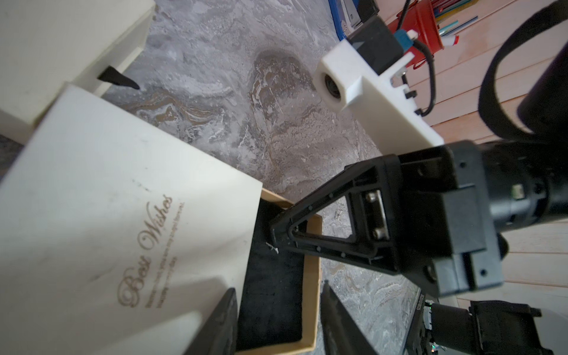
<question>What's the distance from my viewpoint to point <185, 13> in meters?</question>
<answer>0.148 metres</answer>
<question>Is point <232, 322> more distant from the camera than 0.04 metres?</question>
<answer>Yes</answer>
<question>Give me the depth of point <181, 264>. Answer in meters.</question>
<answer>0.082 metres</answer>
<question>Does point <288, 169> or point <465, 341> sit farther from the camera?</question>
<answer>Point <465, 341></answer>
<question>What's the z-distance of point <106, 287> from the camera in meters?</question>
<answer>0.065 metres</answer>
<question>How far back from the lens is point <348, 77> in meters?</question>
<answer>0.113 metres</answer>
